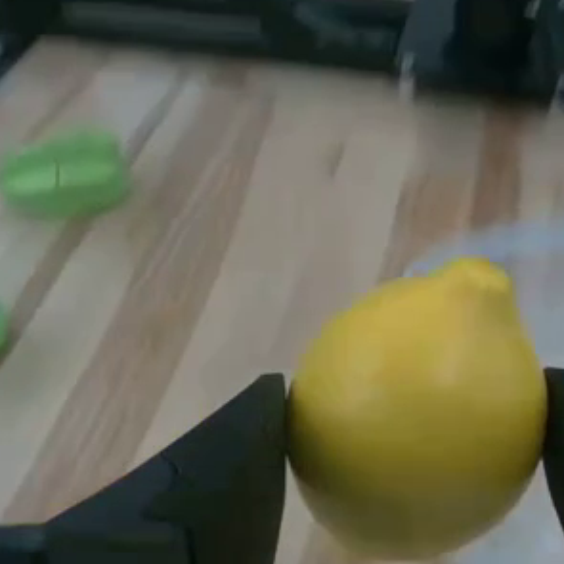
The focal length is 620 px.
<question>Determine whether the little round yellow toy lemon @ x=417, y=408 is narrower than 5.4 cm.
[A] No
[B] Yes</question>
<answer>[B] Yes</answer>
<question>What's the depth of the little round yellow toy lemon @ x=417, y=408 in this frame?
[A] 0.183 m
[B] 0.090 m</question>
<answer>[B] 0.090 m</answer>
